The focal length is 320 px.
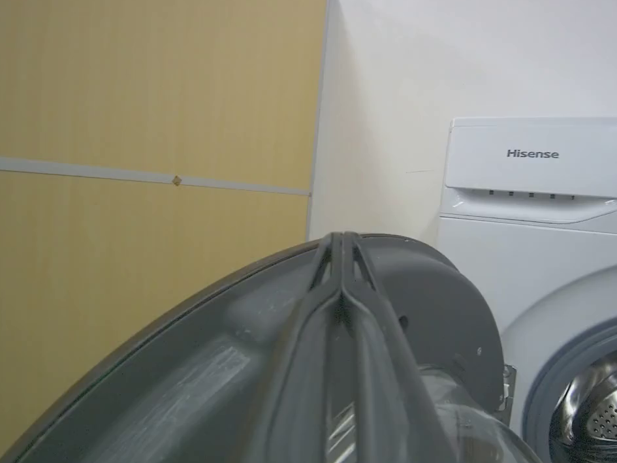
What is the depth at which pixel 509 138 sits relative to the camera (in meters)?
0.363

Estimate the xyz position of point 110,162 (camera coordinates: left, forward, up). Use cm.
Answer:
(35.2, 60.2, 12.3)

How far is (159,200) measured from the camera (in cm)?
69.0

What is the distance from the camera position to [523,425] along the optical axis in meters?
0.374

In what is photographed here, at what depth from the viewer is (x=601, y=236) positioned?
0.308m

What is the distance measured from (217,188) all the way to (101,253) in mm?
270

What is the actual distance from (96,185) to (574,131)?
0.727 m

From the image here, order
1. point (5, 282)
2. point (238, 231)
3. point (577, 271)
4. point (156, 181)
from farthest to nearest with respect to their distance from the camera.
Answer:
point (238, 231) → point (156, 181) → point (5, 282) → point (577, 271)

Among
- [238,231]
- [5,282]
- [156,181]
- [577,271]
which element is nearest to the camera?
[577,271]

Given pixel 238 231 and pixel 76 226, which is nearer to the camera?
pixel 76 226

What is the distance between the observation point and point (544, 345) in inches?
14.05

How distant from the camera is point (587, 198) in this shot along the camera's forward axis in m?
0.319

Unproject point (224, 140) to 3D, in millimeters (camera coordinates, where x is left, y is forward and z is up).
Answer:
(197, 773, 216)

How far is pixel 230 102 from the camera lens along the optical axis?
76.4 cm

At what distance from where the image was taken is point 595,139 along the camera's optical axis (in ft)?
1.025

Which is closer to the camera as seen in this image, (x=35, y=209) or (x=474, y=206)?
(x=474, y=206)

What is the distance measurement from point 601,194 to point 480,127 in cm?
15.7

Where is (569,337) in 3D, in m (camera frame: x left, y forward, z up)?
(-0.309, 0.343, -0.127)

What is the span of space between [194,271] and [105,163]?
29.8cm

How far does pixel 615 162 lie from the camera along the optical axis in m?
0.301

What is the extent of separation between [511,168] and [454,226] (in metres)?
0.099

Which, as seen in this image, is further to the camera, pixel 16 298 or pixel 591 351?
pixel 16 298

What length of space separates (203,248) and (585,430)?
36.28 inches
